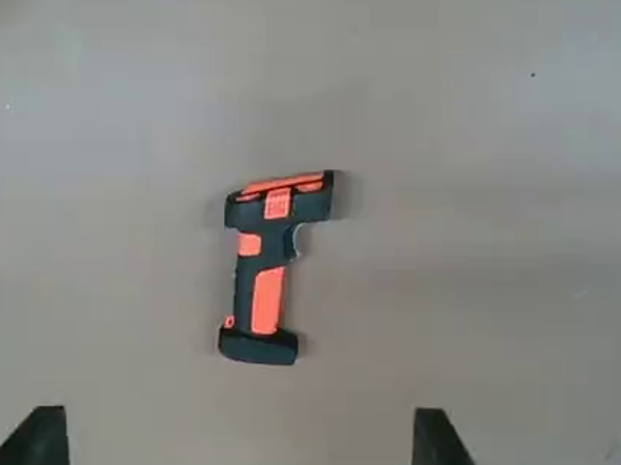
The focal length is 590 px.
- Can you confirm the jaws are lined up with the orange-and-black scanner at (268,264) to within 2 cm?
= no
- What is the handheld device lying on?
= A plain grey surface.
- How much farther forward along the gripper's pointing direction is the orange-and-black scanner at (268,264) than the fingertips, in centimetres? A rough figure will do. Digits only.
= 39
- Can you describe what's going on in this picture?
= A handheld, pistol-shaped device in black and orange lies on its side on a plain grey surface. Two dark gripper fingers poke in at the bottom edge, and the rest of the surface is almost bare apart from a few tiny specks.
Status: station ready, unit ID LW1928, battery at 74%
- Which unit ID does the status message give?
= The unit ID is LW1928.
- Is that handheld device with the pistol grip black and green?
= No, it's black and orange.
